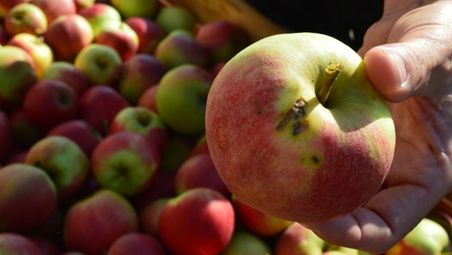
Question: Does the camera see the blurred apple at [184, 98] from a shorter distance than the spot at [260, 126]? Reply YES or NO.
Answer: NO.

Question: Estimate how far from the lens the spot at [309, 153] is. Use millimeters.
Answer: 347 mm.

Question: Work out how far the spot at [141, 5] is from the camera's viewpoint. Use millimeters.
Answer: 829 mm.

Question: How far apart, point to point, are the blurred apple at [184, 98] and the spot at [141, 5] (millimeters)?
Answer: 241 mm.

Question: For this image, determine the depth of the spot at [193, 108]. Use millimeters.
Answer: 628 mm.

